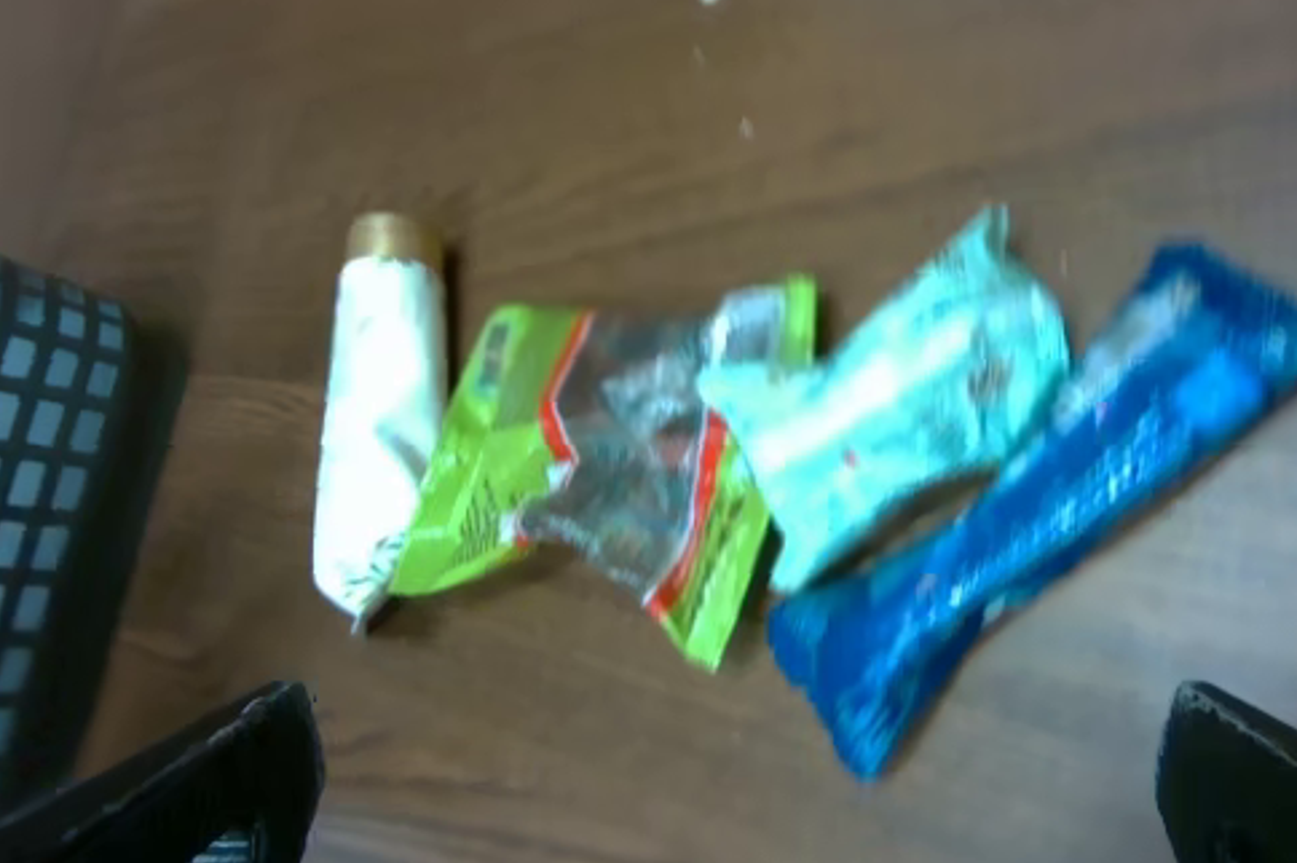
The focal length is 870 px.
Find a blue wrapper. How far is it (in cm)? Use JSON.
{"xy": [1209, 347], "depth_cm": 23.3}
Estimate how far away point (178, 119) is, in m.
0.712
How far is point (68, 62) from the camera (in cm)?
84.3
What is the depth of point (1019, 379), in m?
0.266
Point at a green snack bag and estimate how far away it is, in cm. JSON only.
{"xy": [585, 456], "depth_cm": 35.4}
